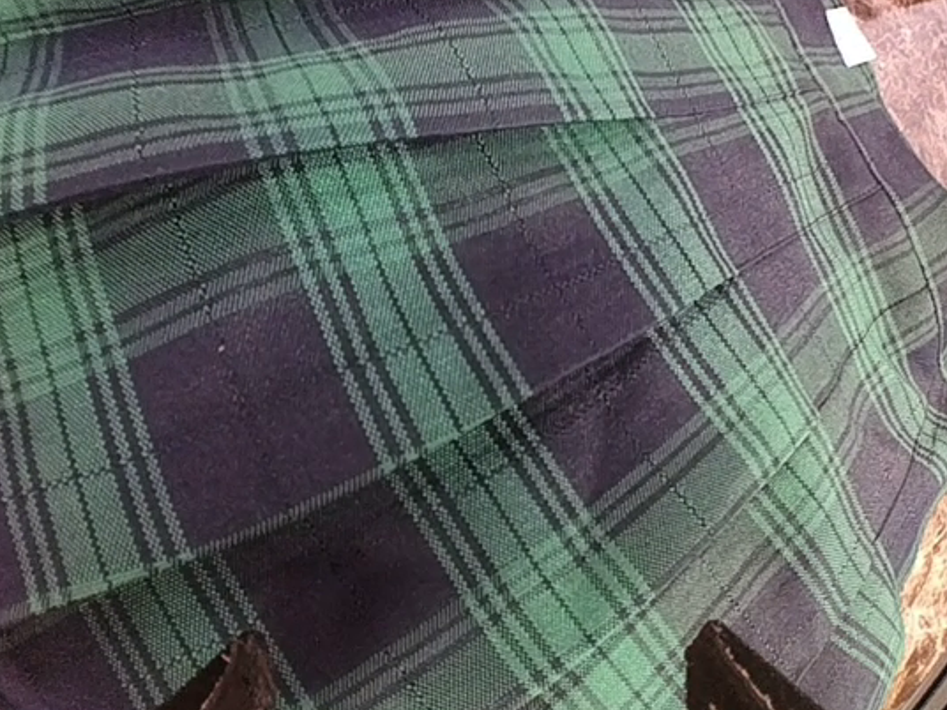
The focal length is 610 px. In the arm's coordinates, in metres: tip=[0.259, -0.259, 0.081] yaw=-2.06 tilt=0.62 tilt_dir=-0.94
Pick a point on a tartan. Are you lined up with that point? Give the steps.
Tartan: at (451, 304)
Going straight down, the gripper lands at: (429, 601)
Gap right in the picture ≈ 0.006 m
Gap up in the picture ≈ 0.069 m
Picture right, in the arm's axes = (cos(yaw), sin(yaw)) = (cos(-2.06), sin(-2.06)) = (-0.470, -0.883)
Picture up, in the arm's axes = (-sin(yaw), cos(yaw)) = (0.883, -0.470)
Move = gap right · picture right + gap up · picture up = 0.006 · (-0.470, -0.883) + 0.069 · (0.883, -0.470) = (0.058, -0.038) m
Goal = tip + move = (0.259, -0.259) + (0.058, -0.038) = (0.317, -0.297) m
Distance to move = √(0.058² + (-0.038)²) = 0.069 m
Lined up (within 0.02 m)? 0.069 ≥ 0.02, so no
